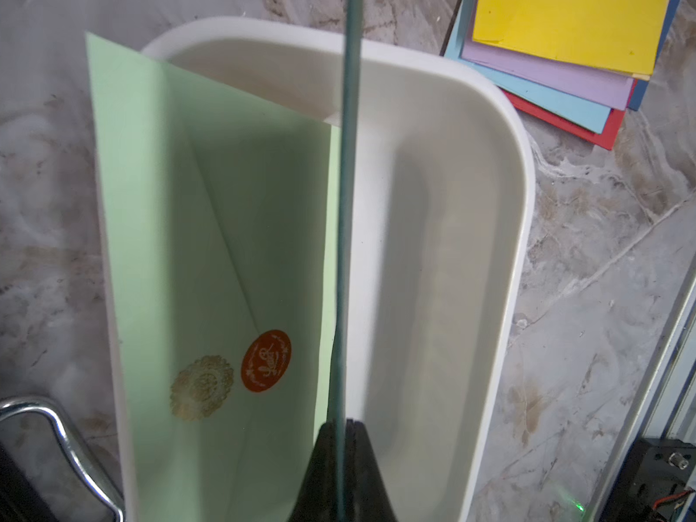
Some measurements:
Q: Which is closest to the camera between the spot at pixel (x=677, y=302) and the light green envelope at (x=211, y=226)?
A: The light green envelope at (x=211, y=226).
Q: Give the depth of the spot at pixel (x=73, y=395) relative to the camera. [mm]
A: 166 mm.
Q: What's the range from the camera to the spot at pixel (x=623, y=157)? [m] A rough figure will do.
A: 0.21 m.
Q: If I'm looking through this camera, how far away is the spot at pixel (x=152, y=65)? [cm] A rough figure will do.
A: 9 cm.
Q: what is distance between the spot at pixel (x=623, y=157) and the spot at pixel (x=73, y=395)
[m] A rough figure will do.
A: 0.38 m.
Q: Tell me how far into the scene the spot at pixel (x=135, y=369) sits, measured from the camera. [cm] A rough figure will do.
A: 10 cm.
